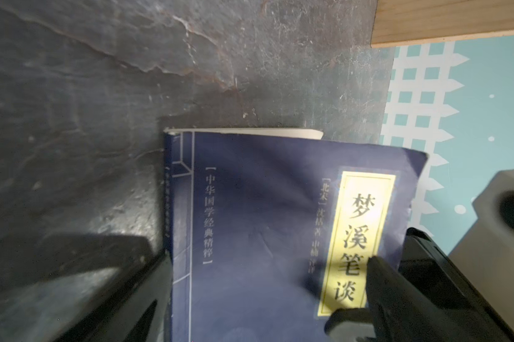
Which side should the gripper move toward to increase its distance from the yellow label? -> Left.
Toward the blue cover at (245, 292), how far does the yellow label at (366, 189) need to go in each camera direction: left/right, up/down, forward/back? Use millimeters. -> Left: 67 millimeters, down: 53 millimeters, forward: 0 millimeters.
